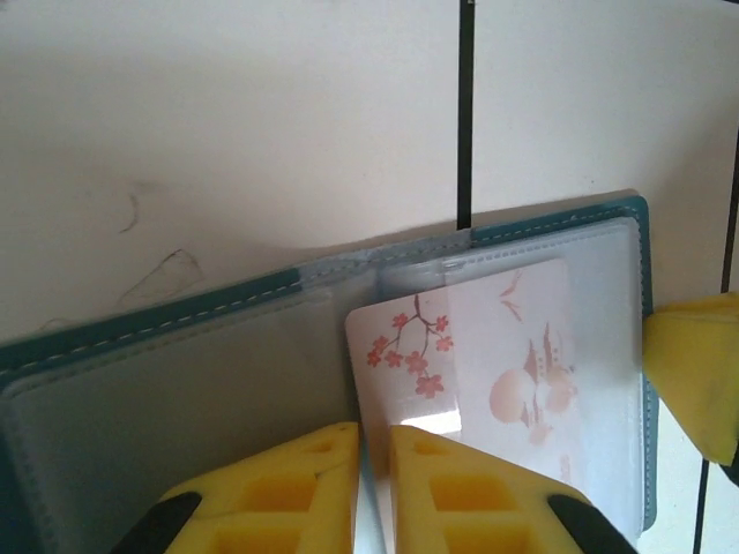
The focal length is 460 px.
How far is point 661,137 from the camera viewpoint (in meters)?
0.126

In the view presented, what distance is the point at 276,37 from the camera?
86 millimetres

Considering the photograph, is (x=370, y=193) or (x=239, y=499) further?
(x=370, y=193)

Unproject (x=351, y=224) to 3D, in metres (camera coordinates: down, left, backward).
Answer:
(-0.012, 0.003, -0.096)

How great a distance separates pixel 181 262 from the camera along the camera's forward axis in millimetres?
85

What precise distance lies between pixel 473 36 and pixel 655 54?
58 mm

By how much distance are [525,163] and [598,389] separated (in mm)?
69

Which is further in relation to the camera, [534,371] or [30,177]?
[534,371]

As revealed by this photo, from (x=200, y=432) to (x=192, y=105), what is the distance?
6.2 cm

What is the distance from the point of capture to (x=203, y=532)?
55 millimetres

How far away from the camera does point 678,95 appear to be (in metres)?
0.126

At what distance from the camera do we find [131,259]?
0.082m

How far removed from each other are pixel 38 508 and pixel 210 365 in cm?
3.8

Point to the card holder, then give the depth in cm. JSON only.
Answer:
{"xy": [174, 382], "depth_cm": 8.7}

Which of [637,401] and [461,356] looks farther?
[637,401]

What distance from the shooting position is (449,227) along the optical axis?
10.5 centimetres

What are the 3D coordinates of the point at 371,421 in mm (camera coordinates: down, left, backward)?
(31, -1, -101)

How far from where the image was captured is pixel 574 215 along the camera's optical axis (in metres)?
0.118

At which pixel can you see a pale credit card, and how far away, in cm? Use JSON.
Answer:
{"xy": [485, 369], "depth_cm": 11.2}
